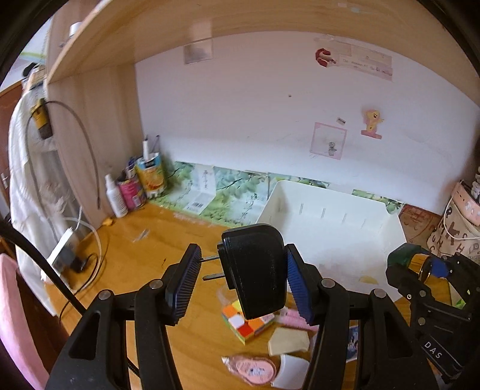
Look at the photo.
1. How wide is the black plug adapter at column 255, row 266 from the gripper's point of view?
A: 7.4 centimetres
B: 3.8 centimetres
B
2. Along the viewing direction, how far away is the black plug adapter at column 255, row 266?
A: 10.0 centimetres
B: 18.4 centimetres
C: 5.4 centimetres
D: 2.9 centimetres
A
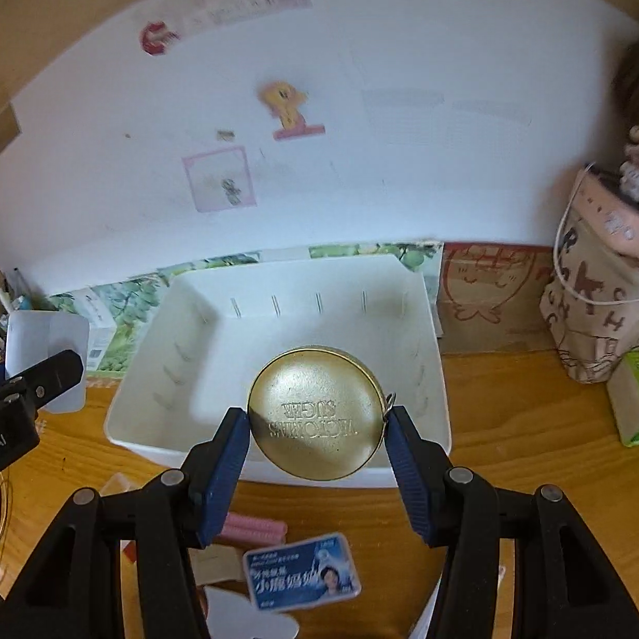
3. How wide is the gold tin at column 317, row 414 from the gripper's point of view?
A: 1.1 centimetres
B: 2.3 centimetres
C: 5.0 centimetres
C
4. Along the viewing direction, how far away is the blue card at column 301, row 573?
A: 20.0 centimetres
B: 12.6 centimetres
A
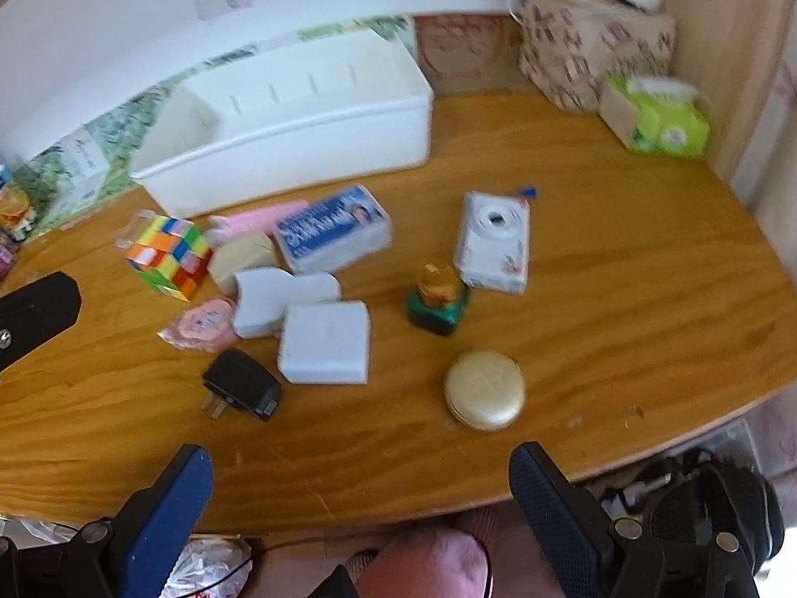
5. Along the viewing direction, how far away is the colour cube at column 169, row 257?
A: 77.7 centimetres
B: 30.4 centimetres
C: 48.5 centimetres
D: 19.0 centimetres
B
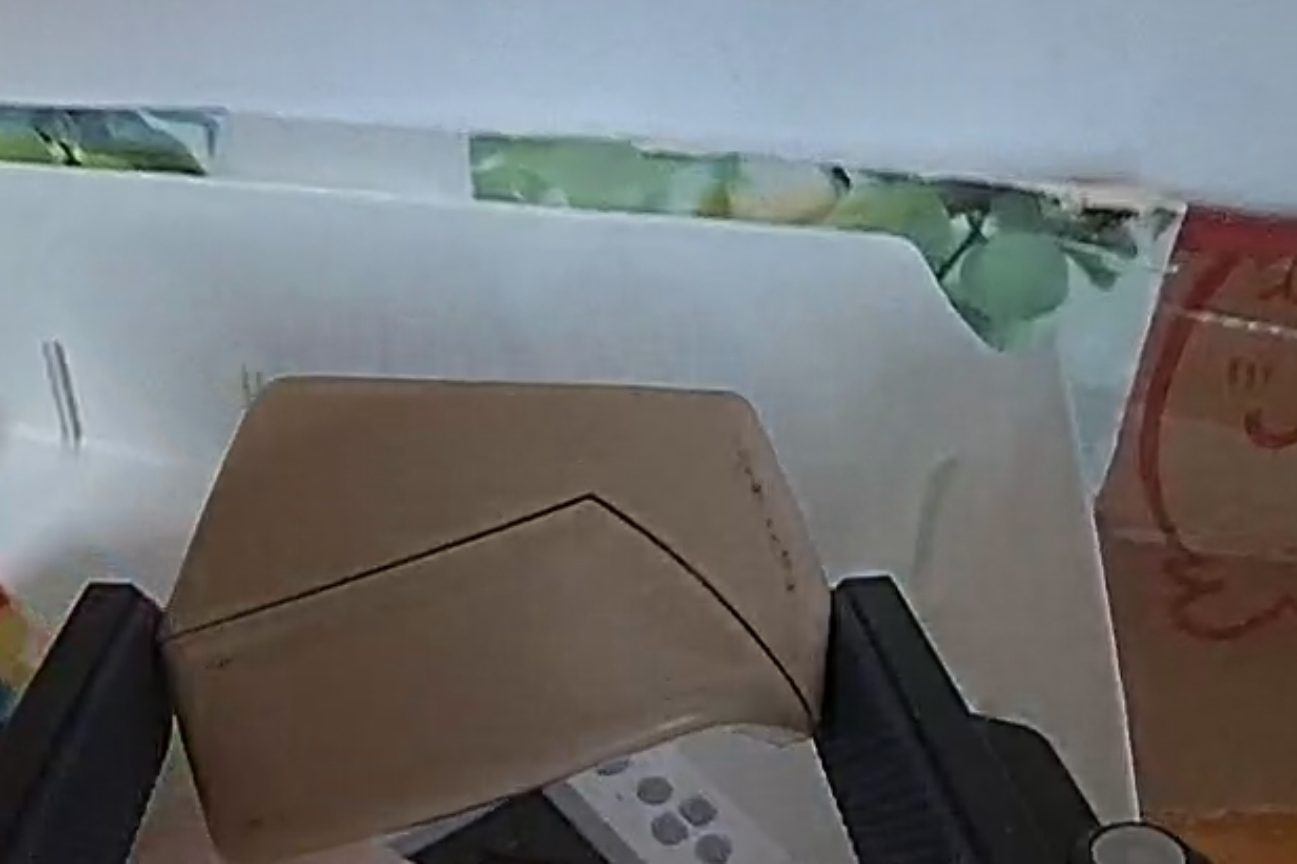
6. Along the viewing direction, how far away is the beige box at column 509, row 604?
A: 1.4 centimetres
B: 2.8 centimetres
C: 5.5 centimetres
D: 11.1 centimetres
D
